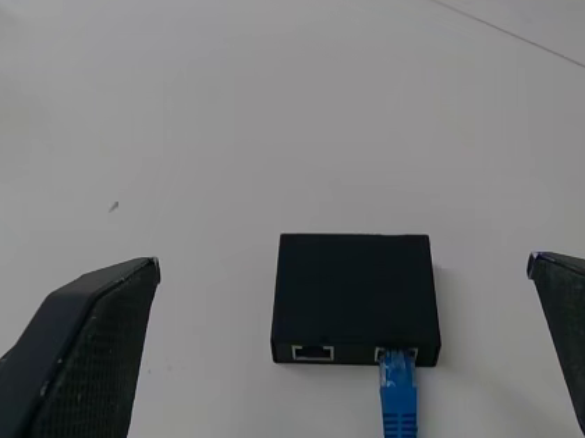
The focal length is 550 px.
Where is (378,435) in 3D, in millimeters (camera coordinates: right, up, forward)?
(26, -66, 166)

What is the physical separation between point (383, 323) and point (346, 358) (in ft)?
0.057

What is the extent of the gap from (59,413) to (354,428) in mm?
123

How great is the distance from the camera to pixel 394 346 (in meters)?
0.169

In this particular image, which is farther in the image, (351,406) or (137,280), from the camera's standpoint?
(351,406)

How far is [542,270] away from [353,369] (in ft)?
0.311

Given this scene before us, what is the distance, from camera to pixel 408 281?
7.10 inches

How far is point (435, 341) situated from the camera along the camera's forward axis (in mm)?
166

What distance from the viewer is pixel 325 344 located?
16.9 centimetres

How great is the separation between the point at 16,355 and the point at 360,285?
0.420 ft

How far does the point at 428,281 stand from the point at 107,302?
12.5 cm

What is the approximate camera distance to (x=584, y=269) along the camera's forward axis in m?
0.086

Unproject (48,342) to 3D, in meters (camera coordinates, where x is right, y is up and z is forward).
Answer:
(-0.030, -0.015, 0.066)

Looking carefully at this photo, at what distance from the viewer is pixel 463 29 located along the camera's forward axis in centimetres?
31.6

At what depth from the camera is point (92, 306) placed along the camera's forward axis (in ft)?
0.240

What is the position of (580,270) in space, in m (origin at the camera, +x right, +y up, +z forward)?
(0.045, -0.008, 0.086)

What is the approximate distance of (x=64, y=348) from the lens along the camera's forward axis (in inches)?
2.56

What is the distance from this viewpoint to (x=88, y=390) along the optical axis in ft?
0.225
